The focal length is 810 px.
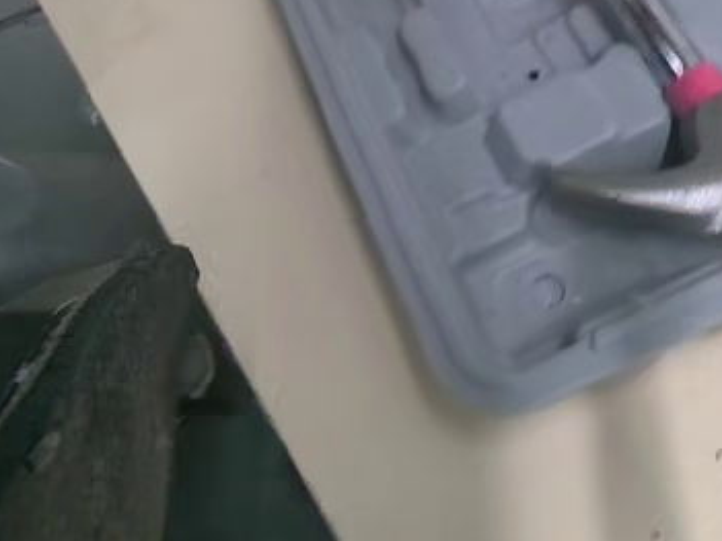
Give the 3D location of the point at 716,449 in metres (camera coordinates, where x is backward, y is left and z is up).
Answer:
(-0.150, -0.067, -0.034)

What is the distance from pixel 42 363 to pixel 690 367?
4.98 inches

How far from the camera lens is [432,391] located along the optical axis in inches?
6.65

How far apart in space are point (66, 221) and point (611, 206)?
30.9cm

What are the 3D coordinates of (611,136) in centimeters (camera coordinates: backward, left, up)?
(-16.4, -5.3, 2.8)

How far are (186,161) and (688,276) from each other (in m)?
0.123

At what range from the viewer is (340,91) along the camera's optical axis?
18.1cm

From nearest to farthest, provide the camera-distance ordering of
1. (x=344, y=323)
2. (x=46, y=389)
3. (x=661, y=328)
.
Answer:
(x=46, y=389)
(x=661, y=328)
(x=344, y=323)

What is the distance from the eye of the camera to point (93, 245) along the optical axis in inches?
16.08

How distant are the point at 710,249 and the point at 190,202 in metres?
0.120

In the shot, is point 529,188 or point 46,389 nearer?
point 46,389

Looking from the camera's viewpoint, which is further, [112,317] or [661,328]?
[661,328]

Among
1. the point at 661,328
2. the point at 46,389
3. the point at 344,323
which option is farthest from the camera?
the point at 344,323

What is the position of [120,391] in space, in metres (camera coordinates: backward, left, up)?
(-0.077, 0.022, -0.011)

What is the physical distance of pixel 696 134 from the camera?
15.7 cm

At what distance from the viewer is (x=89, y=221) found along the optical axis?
411mm

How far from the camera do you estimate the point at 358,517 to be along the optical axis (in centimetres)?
16.6

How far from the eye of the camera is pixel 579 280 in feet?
0.525

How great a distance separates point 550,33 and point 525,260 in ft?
0.183

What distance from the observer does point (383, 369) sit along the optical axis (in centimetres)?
17.3

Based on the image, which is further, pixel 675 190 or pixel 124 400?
pixel 675 190

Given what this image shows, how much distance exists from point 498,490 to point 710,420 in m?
0.043

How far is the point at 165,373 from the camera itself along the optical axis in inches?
3.55
